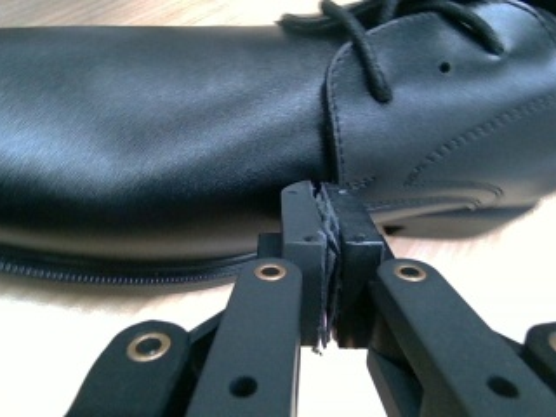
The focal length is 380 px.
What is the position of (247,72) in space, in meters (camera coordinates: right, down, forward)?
(-0.010, -0.043, 0.119)

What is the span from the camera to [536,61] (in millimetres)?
133

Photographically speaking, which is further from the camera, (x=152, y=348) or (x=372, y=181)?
(x=372, y=181)

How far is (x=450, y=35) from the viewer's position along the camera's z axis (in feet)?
0.430

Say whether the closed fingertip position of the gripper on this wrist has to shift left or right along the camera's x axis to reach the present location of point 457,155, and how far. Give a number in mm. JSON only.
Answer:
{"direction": "right", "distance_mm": 55}

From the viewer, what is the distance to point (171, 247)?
0.408 feet

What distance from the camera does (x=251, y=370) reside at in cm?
5.2

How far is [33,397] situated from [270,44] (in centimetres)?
12.8

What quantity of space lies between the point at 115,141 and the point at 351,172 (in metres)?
0.072

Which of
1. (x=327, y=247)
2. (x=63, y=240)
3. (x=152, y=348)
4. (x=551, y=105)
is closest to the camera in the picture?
(x=152, y=348)

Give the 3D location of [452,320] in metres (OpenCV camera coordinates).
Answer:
(0.028, 0.018, 0.061)

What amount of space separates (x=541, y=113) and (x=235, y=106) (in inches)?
4.35

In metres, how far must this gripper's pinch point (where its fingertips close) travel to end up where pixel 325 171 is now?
0.018

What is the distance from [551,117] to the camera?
0.137m

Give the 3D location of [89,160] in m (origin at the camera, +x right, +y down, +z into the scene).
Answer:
(-0.056, -0.014, 0.110)

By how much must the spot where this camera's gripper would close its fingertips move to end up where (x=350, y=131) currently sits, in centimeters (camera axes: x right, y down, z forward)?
(1.3, -3.2, 1.0)

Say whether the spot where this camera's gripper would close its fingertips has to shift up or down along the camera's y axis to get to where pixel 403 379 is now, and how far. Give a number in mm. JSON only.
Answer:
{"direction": "down", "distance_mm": 26}

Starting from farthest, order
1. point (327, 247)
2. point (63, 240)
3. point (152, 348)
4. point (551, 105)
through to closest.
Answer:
point (551, 105) → point (63, 240) → point (327, 247) → point (152, 348)

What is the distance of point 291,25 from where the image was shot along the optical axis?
0.133 m

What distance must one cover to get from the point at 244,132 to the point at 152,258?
0.052 meters

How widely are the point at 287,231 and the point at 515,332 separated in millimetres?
170

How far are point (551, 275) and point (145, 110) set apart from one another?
240 millimetres

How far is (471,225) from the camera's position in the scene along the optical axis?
181 mm

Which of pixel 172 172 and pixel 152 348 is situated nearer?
pixel 152 348

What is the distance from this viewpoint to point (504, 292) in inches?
7.89

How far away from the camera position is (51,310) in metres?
0.119
